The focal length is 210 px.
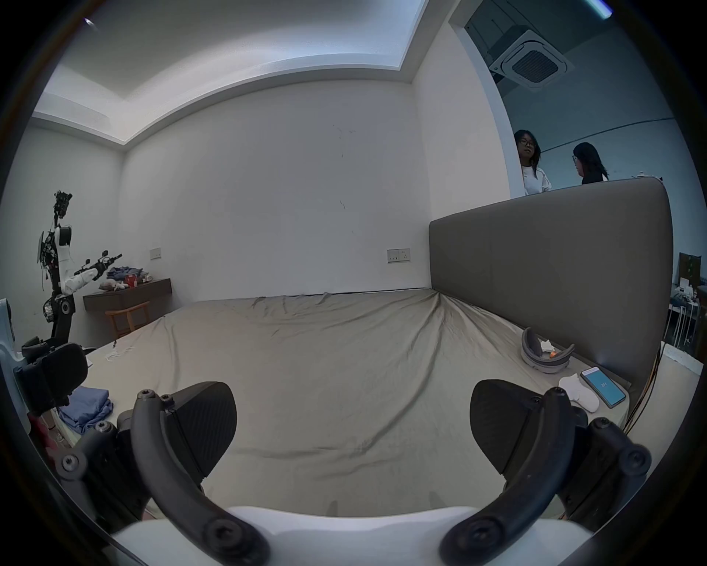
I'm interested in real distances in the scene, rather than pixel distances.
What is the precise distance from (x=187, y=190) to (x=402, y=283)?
6.482 ft

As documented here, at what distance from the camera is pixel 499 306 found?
29.55 inches

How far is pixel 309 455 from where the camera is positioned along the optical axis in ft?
0.893

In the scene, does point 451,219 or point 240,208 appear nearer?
point 451,219

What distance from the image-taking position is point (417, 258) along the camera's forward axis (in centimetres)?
151.8

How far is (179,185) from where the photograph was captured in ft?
4.217

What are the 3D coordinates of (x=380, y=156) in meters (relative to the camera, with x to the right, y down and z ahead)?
(0.205, -0.956, 1.377)

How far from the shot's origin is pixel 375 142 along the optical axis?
1.355 meters

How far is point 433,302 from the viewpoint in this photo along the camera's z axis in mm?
1116

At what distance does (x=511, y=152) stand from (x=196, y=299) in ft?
7.637

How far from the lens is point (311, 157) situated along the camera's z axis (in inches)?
53.26

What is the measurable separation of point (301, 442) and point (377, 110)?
197.4 cm

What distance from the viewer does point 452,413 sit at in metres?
0.341

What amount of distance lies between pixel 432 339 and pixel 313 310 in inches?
26.09

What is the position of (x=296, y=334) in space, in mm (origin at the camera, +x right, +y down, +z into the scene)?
(-231, 206, 811)

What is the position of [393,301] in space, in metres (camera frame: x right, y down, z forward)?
(0.230, 0.103, 1.201)

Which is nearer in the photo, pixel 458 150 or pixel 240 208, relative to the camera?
pixel 458 150

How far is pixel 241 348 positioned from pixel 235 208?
1178 millimetres

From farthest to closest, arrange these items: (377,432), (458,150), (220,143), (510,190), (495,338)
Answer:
(220,143) → (458,150) → (510,190) → (495,338) → (377,432)

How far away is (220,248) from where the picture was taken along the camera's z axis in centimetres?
141.3

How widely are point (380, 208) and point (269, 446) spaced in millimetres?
1476

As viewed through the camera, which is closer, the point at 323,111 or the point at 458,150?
the point at 458,150

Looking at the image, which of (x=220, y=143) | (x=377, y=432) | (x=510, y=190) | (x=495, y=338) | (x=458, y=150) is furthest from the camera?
(x=220, y=143)
